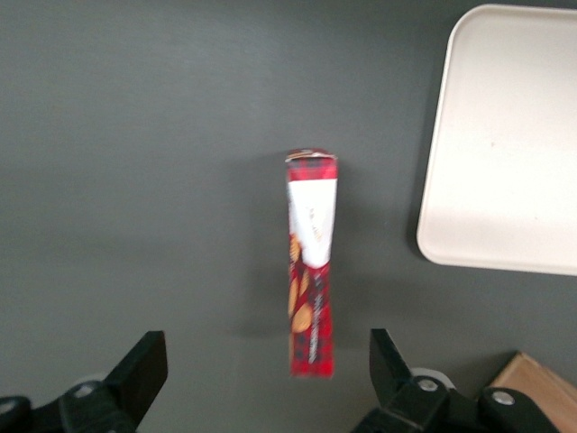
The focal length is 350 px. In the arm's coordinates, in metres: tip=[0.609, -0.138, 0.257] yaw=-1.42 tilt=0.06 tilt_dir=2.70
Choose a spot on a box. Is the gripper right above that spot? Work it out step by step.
Box: at (311, 271)
Spot straight below the gripper: (286, 220)
Offset right in the image ≈ 0.027 m
Offset up in the image ≈ -0.025 m
Image right, in the arm's axes = (cos(yaw), sin(yaw)) = (cos(-1.42), sin(-1.42)) = (0.150, -0.989)
Image up, in the arm's axes = (-sin(yaw), cos(yaw)) = (0.989, 0.150)
Move = offset right · image right + offset up · image up = 0.027 · (0.150, -0.989) + (-0.025) · (0.989, 0.150) = (-0.021, -0.030) m
Goal = tip + move = (0.609, -0.138) + (-0.021, -0.030) = (0.588, -0.168) m
Distance to move = √((-0.021)² + (-0.030)²) = 0.037 m
Lined up (within 0.02 m)? 0.037 ≥ 0.02, so no
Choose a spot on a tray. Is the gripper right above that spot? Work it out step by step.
Tray: at (505, 135)
Spot straight below the gripper: (286, 220)
Offset right in the image ≈ 0.238 m
Offset up in the image ≈ 0.093 m
Image right, in the arm's axes = (cos(yaw), sin(yaw)) = (cos(-1.42), sin(-1.42)) = (0.150, -0.989)
Image up, in the arm's axes = (-sin(yaw), cos(yaw)) = (0.989, 0.150)
Move = offset right · image right + offset up · image up = 0.238 · (0.150, -0.989) + 0.093 · (0.989, 0.150) = (0.128, -0.221) m
Goal = tip + move = (0.609, -0.138) + (0.128, -0.221) = (0.737, -0.359) m
Distance to move = √(0.128² + (-0.221)²) = 0.255 m
Lined up (within 0.02 m)? 0.255 ≥ 0.02, so no
